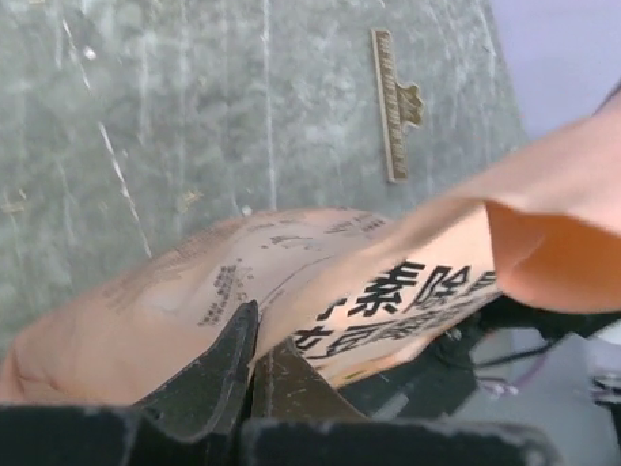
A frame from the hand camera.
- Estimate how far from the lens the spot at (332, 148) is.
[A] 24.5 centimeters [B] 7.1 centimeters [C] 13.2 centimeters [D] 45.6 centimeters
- D
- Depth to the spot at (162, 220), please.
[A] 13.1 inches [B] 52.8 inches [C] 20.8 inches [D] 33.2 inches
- A
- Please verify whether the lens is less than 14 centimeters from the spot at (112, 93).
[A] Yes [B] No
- B
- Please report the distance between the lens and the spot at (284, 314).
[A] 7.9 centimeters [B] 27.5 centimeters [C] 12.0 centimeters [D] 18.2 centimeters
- C
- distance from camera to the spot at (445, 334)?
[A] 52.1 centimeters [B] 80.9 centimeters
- A
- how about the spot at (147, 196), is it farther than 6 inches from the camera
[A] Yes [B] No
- A
